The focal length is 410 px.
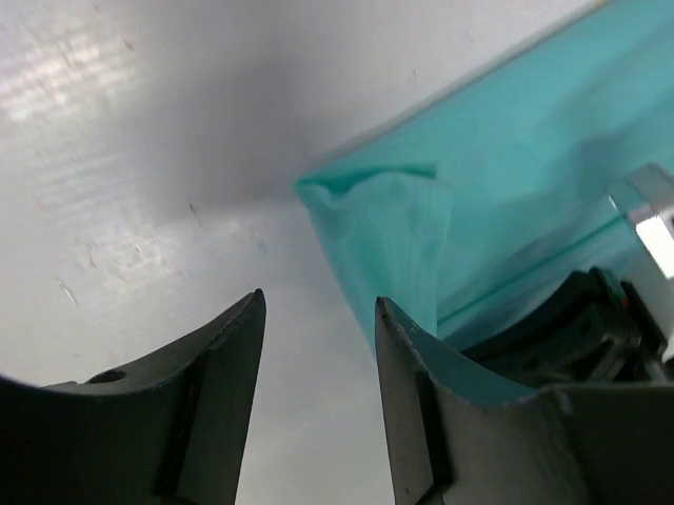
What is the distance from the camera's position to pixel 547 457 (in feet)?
0.116

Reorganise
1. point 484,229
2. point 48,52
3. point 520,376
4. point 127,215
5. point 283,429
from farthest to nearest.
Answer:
point 283,429 > point 484,229 > point 520,376 > point 127,215 > point 48,52

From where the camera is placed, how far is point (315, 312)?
0.227 metres

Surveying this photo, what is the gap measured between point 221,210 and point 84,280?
66mm

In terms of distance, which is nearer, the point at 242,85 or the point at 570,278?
the point at 242,85

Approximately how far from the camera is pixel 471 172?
0.710ft

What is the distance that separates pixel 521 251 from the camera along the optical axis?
255 mm

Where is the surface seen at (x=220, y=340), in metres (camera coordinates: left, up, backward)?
(0.027, -0.020, -0.098)

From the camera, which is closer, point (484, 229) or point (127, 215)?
point (127, 215)

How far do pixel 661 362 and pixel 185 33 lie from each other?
0.771 feet

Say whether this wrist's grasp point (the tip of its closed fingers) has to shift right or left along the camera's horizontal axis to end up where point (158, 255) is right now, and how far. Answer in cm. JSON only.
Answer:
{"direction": "left", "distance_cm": 7.3}

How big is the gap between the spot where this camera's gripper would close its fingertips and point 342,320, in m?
0.090

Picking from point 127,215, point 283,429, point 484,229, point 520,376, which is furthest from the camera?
point 283,429

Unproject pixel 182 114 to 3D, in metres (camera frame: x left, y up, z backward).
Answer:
(0.060, 0.056, -0.162)

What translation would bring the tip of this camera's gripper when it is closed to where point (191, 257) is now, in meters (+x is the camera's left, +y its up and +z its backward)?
(0.060, 0.017, -0.040)

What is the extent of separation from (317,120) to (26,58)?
0.106 m

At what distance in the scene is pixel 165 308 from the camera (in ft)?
0.644

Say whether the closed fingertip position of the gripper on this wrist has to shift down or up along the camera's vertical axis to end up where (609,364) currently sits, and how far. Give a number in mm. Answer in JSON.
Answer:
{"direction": "down", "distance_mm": 32}

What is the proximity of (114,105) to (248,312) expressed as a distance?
0.322 ft

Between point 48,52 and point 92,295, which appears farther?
point 92,295

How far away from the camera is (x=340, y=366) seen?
251 mm

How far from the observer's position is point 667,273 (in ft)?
0.561

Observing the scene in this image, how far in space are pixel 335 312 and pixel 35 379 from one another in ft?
0.485

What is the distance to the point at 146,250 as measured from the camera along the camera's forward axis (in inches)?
7.12

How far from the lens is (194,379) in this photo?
0.256 feet

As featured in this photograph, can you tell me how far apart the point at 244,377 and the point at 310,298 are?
106 mm

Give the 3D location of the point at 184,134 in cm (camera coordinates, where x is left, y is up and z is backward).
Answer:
(6.1, 4.9, -16.6)
